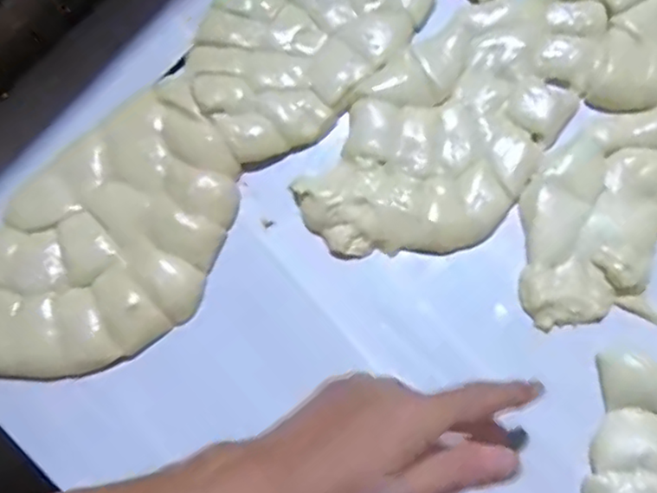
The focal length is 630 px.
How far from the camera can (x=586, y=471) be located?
1.197 ft

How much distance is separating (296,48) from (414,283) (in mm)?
187

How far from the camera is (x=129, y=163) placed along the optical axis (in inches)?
17.56

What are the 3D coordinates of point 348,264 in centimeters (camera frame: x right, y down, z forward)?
(1.5, 1.2, 42.8)

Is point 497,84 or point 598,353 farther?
point 497,84

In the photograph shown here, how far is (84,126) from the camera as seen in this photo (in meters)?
0.472

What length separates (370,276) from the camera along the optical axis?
1.399 feet

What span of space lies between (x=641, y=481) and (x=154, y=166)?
1.203 ft

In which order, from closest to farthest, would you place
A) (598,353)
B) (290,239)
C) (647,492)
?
(647,492)
(598,353)
(290,239)

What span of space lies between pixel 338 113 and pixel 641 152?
20.8 centimetres

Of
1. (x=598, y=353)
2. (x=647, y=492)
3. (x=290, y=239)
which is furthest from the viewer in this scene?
(x=290, y=239)

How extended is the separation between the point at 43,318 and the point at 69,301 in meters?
0.019

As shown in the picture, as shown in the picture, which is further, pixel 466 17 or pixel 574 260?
pixel 466 17

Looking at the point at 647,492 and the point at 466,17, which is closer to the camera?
the point at 647,492

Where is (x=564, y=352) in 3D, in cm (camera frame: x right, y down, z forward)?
(15.2, 6.8, 39.1)

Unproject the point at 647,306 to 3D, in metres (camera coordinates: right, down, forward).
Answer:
(0.206, 0.038, 0.388)

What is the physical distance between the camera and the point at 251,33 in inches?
18.18

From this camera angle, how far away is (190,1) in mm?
485

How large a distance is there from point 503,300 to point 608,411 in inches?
3.74

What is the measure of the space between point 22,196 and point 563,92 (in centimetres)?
37.5

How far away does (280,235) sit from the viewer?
43.7 centimetres

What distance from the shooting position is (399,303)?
1.396 ft

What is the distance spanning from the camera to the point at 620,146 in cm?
41.0
